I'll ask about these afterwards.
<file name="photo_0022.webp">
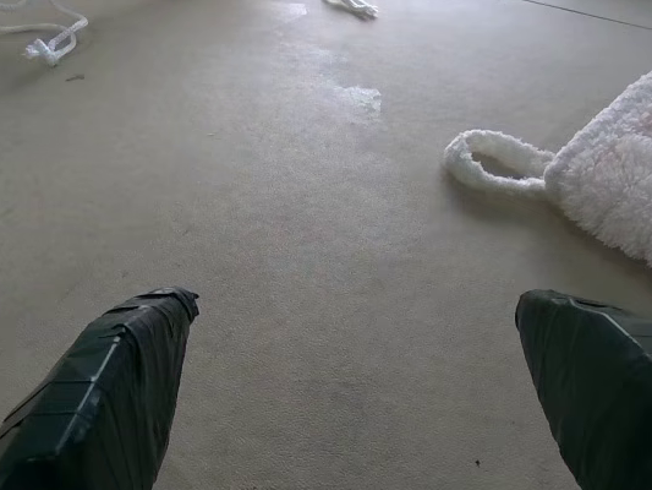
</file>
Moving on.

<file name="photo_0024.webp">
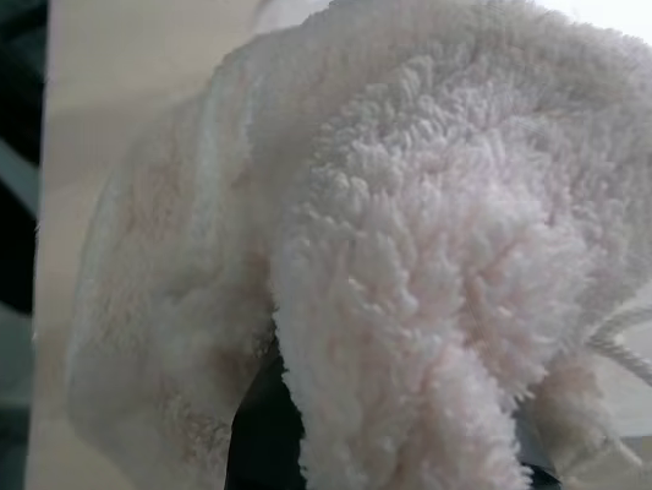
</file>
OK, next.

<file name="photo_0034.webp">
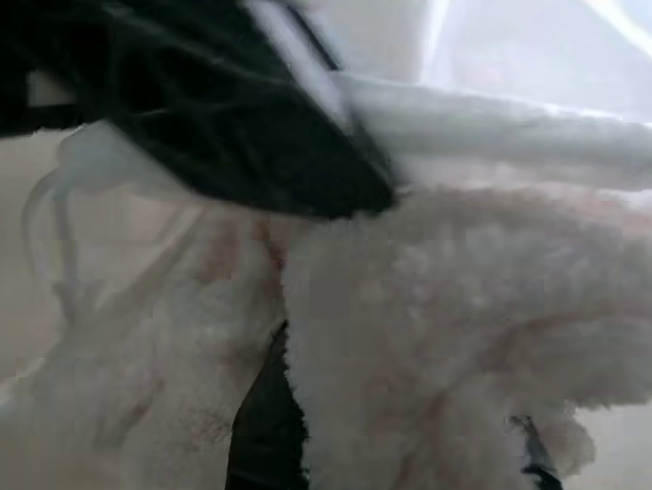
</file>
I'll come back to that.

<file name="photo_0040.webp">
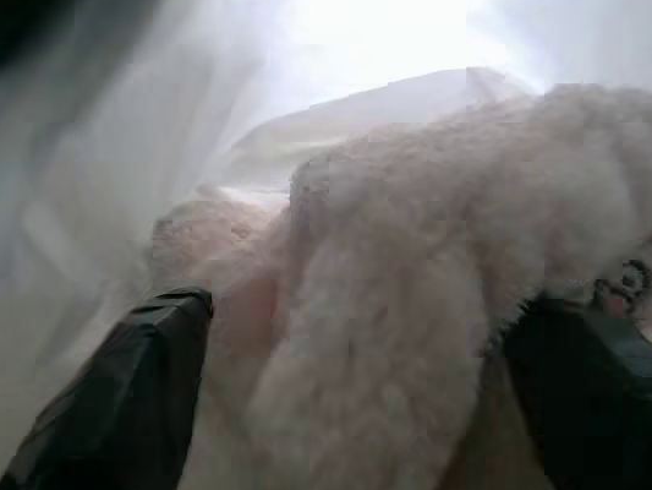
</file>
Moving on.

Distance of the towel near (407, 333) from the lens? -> about 74 millimeters
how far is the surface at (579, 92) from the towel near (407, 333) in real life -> about 56 millimeters
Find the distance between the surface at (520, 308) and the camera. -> about 79 millimeters
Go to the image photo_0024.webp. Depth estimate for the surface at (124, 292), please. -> about 96 millimeters
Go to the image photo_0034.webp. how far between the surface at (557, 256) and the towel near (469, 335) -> about 13 millimeters
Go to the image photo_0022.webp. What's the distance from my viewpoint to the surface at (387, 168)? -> about 188 millimeters
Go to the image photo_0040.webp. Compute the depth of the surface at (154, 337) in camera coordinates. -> about 70 millimeters
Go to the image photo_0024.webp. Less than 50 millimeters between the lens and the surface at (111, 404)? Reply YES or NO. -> NO
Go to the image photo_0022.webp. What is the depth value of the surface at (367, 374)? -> about 130 millimeters
